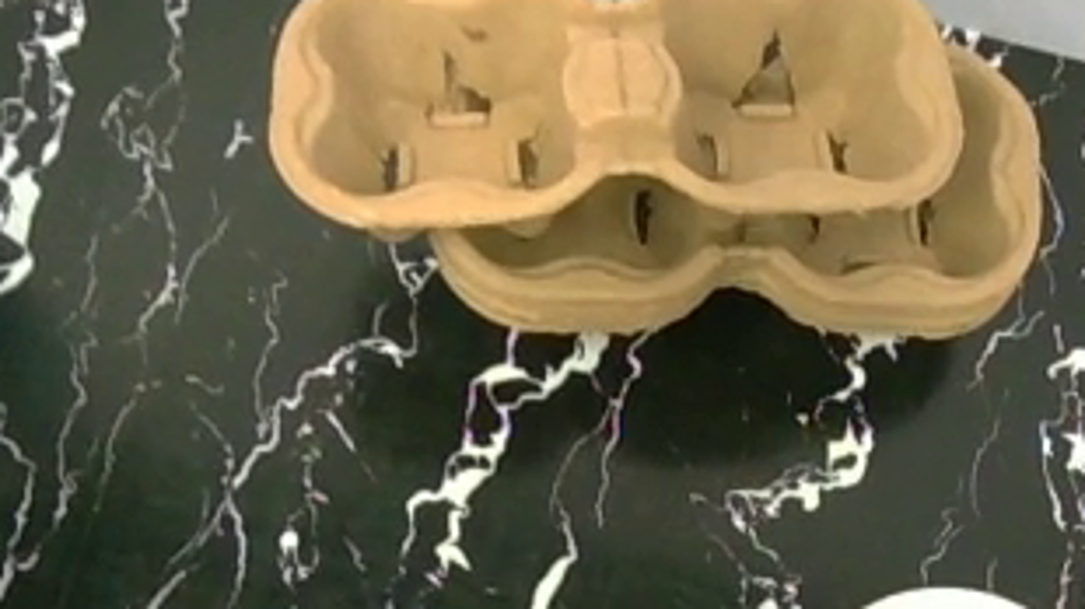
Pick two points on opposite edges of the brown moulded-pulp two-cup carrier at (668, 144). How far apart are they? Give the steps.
True size ≈ 26.5 cm
Opposite edges: (271, 141), (1037, 148)
Size in the image = √((1037 - 271)² + (148 - 141)²) = 766 px
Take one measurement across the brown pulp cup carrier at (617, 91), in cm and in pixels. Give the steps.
True size ≈ 21.3 cm
Opposite edges: (273, 104), (951, 79)
Size in the image = √((951 - 273)² + (104 - 79)²) = 678 px
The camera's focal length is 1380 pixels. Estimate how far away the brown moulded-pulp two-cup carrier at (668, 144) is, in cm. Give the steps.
Depth = focal length × true size / size in the image = 1380 × 26.5 / 766 = 47.7 cm
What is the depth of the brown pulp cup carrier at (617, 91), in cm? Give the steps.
Depth = focal length × true size / size in the image = 1380 × 21.3 / 678 = 43.4 cm
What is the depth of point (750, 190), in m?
0.417
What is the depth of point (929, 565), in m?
0.514
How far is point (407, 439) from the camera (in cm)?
50.2
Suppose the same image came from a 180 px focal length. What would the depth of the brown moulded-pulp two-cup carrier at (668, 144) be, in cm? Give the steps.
Depth = focal length × true size / size in the image = 180 × 26.5 / 766 = 6.2 cm
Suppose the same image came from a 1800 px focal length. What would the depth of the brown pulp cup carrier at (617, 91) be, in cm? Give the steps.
Depth = focal length × true size / size in the image = 1800 × 21.3 / 678 = 56.5 cm
